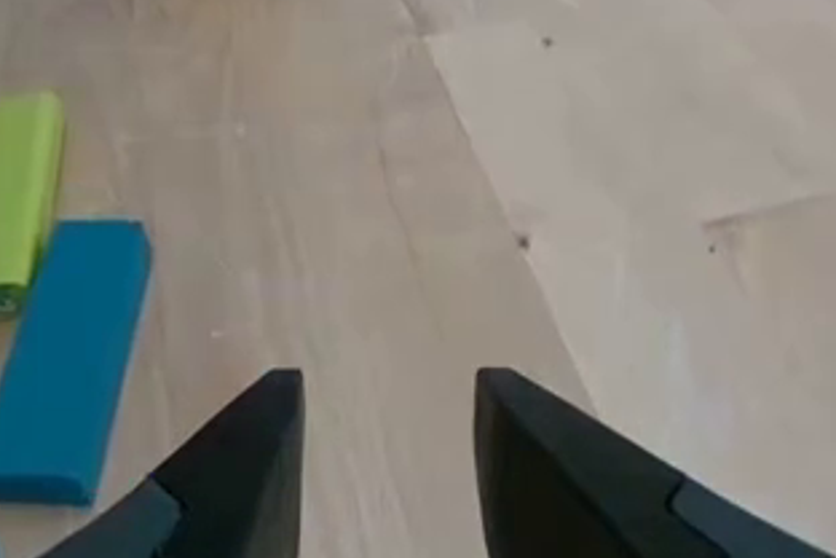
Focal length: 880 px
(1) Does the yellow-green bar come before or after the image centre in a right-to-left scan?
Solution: After
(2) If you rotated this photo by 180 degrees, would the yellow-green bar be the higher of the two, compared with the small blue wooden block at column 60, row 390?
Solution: No
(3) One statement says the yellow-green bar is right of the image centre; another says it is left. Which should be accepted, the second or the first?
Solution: The second
